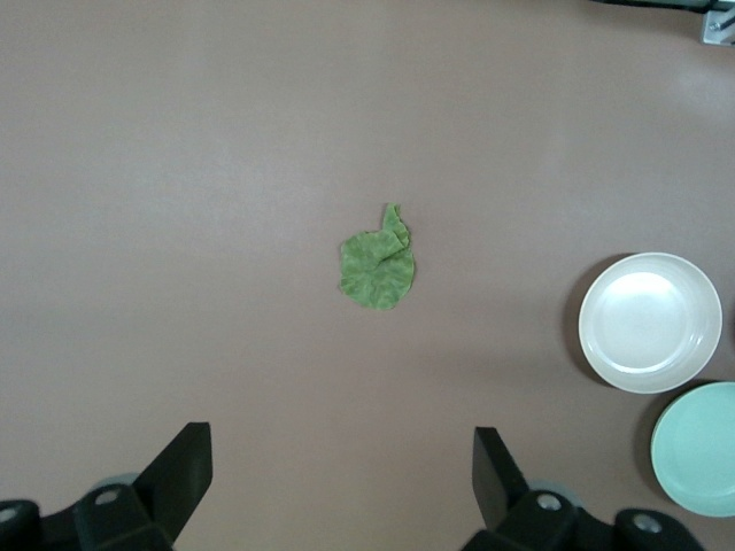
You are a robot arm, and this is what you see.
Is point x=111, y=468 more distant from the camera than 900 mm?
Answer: no
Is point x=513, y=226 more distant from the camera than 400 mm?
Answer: yes
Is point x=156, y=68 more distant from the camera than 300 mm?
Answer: yes
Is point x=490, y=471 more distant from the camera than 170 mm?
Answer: no
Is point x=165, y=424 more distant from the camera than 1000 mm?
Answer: no
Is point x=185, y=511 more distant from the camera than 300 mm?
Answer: no
